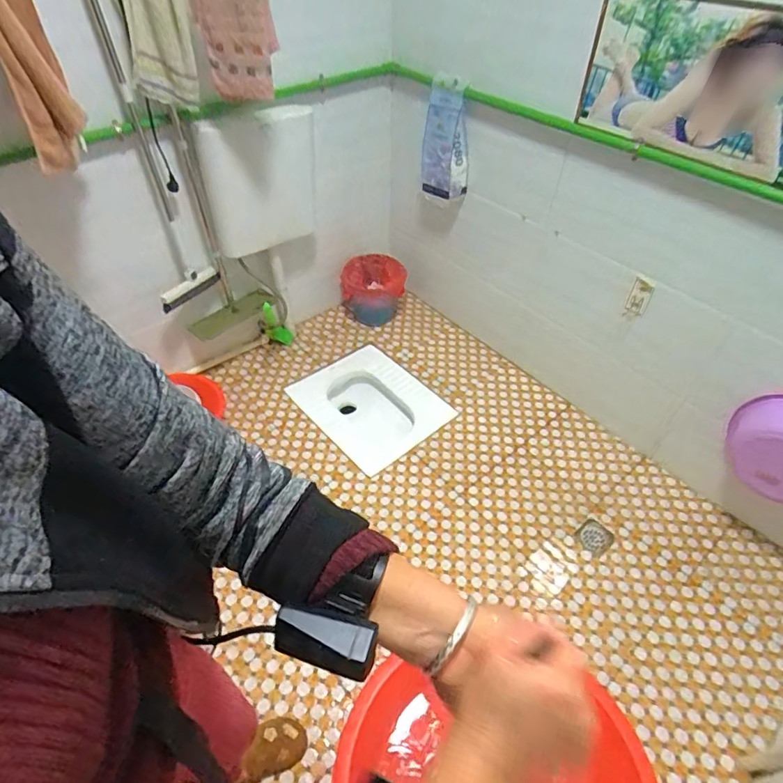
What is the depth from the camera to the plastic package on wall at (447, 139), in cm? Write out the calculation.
Edges: (444, 76), (444, 202)
Real span across the view ≈ 42.7 cm
Span in the image = 202 − 76 = 126 px
Focal length ≈ 490 px
Depth = focal length × real span ÷ span in the image = 490 × 42.7 ÷ 126 = 166.1 cm
